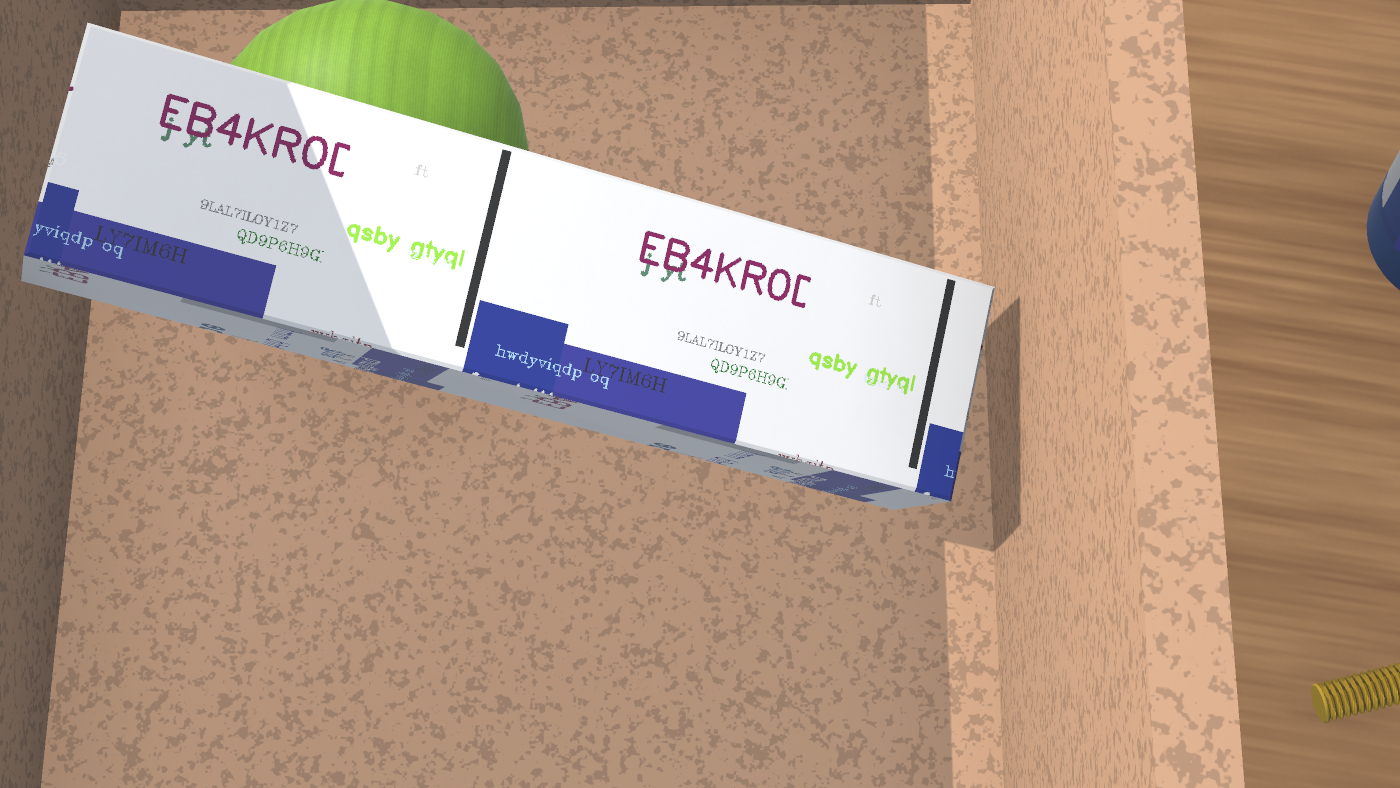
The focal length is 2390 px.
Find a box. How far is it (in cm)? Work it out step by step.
Location: (502, 275)
Edges: (52, 151), (970, 403)
Size in pixels = √((970 - 52)² + (403 - 151)²) = 952 px
Real size ≈ 20.2 cm
Depth = focal length × real size / size in pixels = 2390 × 20.2 / 952 = 50.7 cm
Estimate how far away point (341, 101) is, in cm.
49.4
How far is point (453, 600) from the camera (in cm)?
59.7
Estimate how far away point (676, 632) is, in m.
0.592
